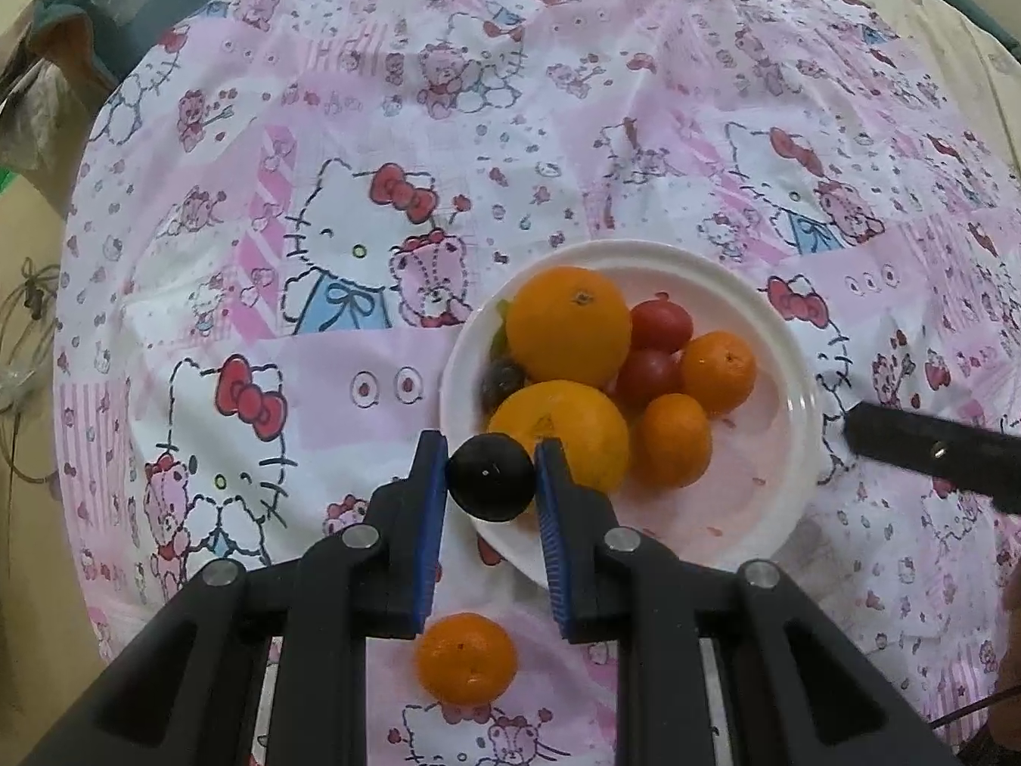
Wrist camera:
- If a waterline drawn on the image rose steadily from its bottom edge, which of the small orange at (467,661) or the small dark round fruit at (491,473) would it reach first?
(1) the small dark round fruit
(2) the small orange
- 2
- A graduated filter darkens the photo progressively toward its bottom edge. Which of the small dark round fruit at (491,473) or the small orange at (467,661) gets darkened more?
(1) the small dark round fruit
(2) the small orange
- 2
